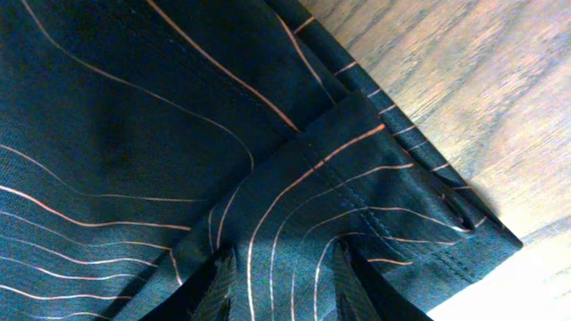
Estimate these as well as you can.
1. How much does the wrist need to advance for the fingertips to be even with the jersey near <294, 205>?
0.3 inches
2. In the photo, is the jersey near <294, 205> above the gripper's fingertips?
yes
